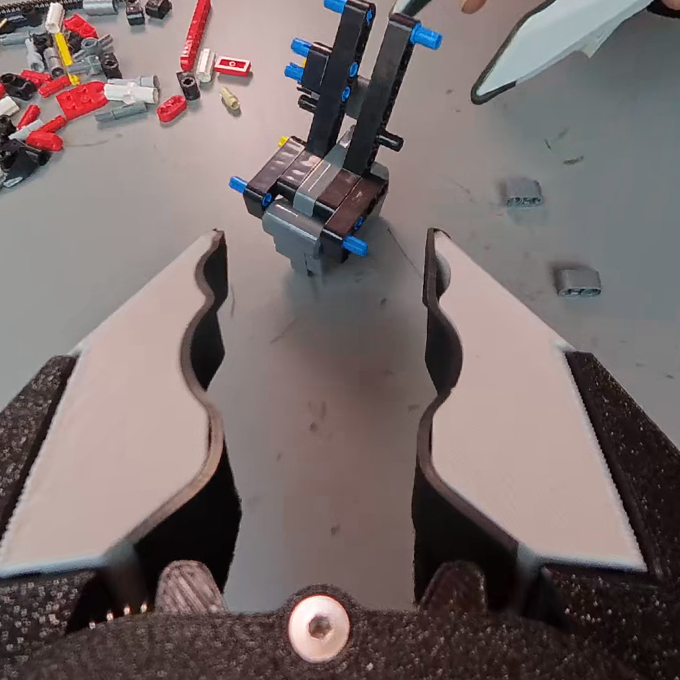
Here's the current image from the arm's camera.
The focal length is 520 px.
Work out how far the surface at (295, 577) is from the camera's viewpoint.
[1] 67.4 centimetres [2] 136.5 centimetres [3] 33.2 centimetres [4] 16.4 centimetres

4

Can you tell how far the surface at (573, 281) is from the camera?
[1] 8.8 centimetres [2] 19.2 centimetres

2

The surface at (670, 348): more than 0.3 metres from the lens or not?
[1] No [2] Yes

1

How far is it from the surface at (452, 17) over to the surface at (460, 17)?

0.4 centimetres

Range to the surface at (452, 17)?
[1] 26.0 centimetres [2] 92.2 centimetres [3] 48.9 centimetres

1

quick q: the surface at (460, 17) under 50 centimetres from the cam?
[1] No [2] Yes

2

